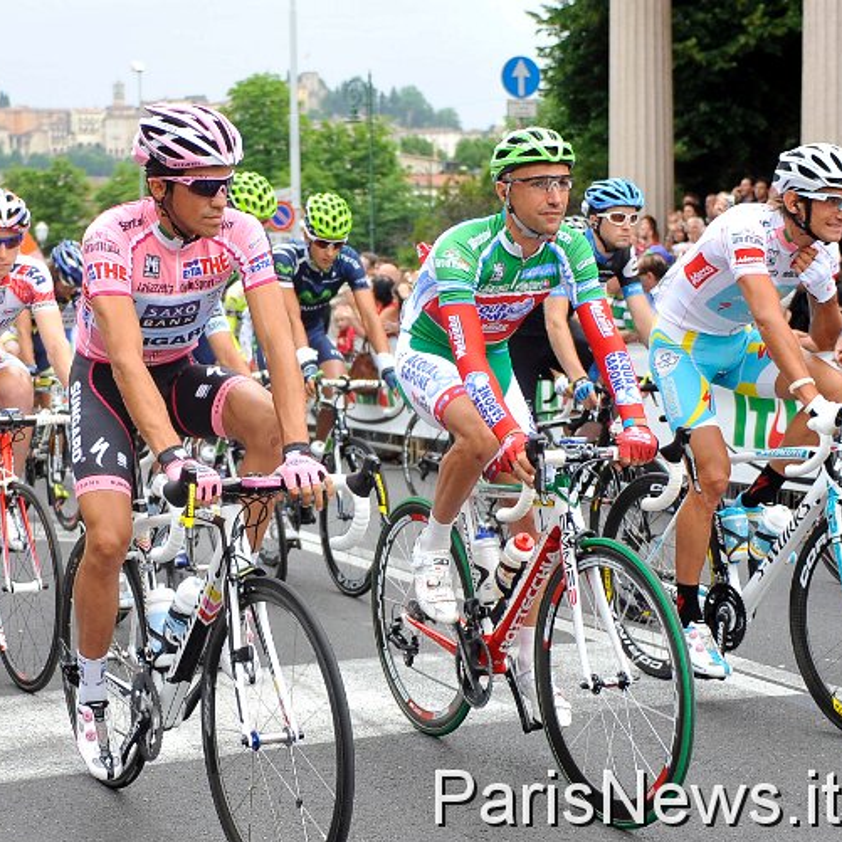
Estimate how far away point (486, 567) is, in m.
6.18
